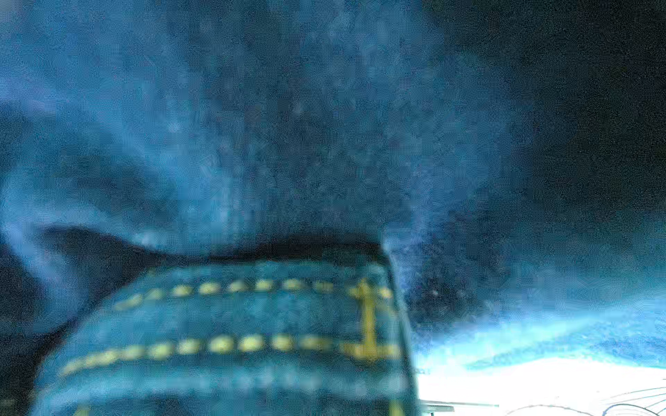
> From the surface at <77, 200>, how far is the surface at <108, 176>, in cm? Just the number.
0.9
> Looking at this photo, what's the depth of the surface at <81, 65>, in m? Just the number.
0.043
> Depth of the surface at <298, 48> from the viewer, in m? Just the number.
0.045
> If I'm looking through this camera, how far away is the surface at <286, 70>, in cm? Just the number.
4.6
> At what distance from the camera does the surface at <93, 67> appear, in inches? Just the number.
1.7
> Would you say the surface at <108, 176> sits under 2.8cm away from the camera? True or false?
False.
